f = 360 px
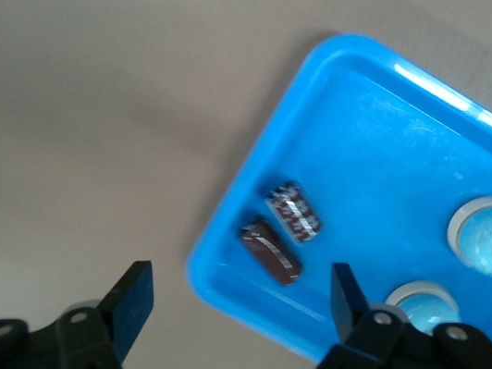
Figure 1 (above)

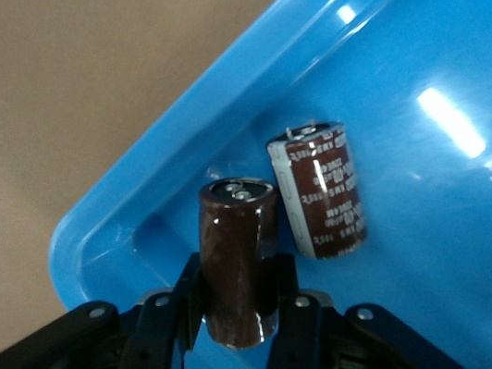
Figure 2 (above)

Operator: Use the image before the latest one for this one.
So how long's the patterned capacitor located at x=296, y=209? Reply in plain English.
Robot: Best guess, 50 mm.
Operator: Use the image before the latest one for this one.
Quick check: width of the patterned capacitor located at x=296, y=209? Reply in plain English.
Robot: 27 mm or so.
